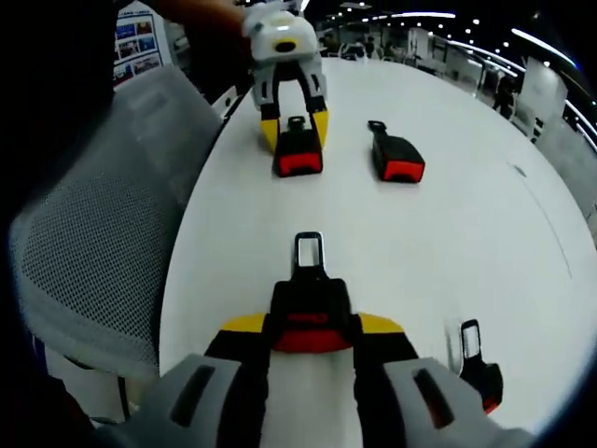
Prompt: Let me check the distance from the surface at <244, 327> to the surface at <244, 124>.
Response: That's roughly 35.2 centimetres.

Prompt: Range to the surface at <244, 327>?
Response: Around 8.8 centimetres.

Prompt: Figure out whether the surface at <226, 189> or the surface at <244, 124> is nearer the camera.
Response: The surface at <226, 189>, it seems.

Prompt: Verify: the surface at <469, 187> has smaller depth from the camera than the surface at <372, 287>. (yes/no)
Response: No

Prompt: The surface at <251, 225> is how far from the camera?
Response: Its depth is about 18.0 centimetres.

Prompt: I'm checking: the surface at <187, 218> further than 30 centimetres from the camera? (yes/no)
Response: No

